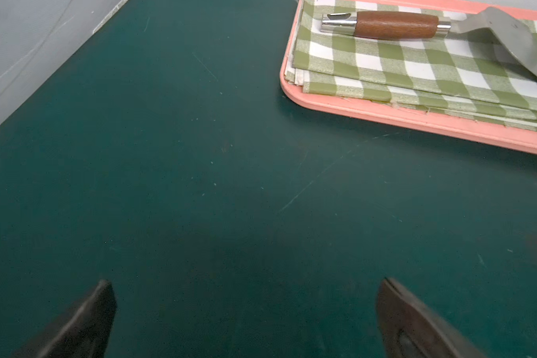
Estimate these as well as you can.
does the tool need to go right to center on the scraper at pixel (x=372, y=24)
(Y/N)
Y
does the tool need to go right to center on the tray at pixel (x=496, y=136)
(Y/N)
Y
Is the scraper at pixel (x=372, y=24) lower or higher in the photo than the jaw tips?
In the photo, the scraper at pixel (x=372, y=24) appears higher than the jaw tips.
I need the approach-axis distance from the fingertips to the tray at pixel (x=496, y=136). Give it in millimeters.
Something like 127 mm.
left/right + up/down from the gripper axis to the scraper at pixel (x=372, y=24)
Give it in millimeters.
You'd move 133 mm to the right and 70 mm up.
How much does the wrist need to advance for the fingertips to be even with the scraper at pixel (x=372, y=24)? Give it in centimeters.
About 23.5 cm, forward only.
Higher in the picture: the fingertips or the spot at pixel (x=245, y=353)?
The fingertips are higher in the picture.
